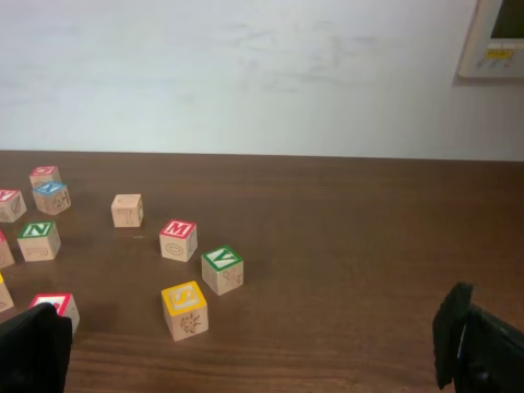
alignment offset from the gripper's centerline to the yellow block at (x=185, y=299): left 4.1 cm, down 12.9 cm
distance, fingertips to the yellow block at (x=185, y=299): 20.9 cm
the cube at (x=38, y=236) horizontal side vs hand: left
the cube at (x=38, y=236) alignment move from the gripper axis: left 20.5 cm, down 12.0 cm
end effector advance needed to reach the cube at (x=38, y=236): 24.3 cm
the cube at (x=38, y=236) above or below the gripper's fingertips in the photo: above
